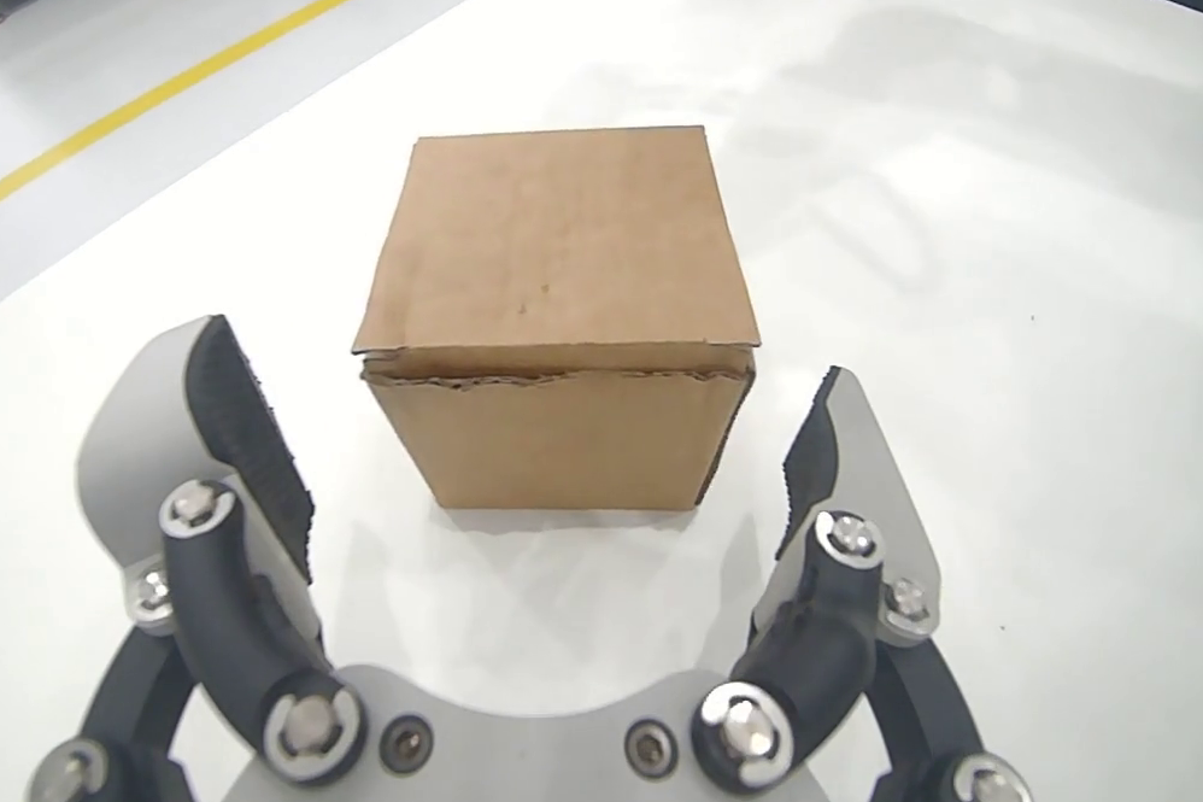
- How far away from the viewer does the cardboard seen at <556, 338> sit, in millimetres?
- 112mm
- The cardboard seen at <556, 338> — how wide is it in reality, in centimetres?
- 7.8cm
